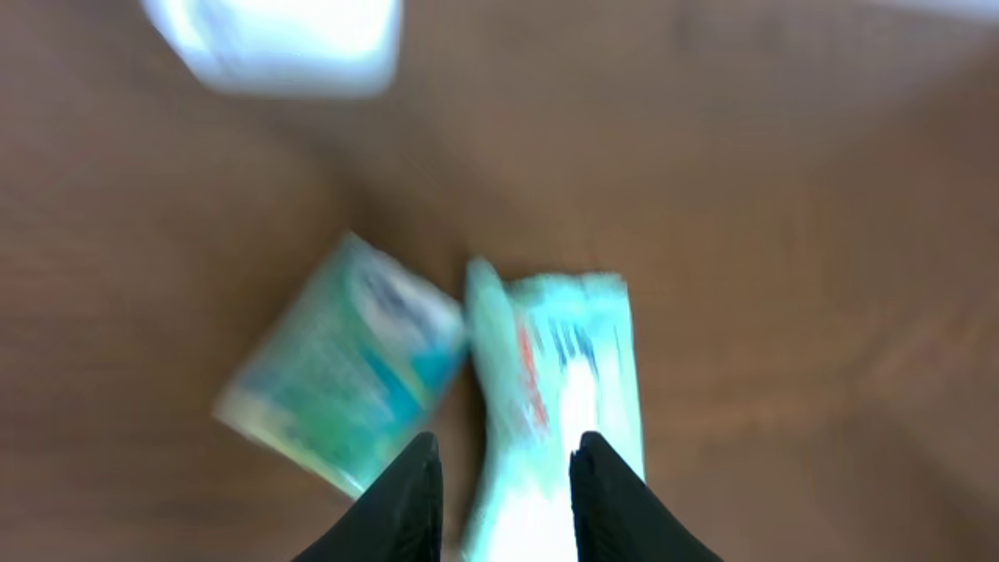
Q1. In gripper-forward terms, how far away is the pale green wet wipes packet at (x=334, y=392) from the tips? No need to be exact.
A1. 58 millimetres

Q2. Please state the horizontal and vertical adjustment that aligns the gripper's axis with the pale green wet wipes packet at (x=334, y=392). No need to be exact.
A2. 53 millimetres to the left; 30 millimetres down

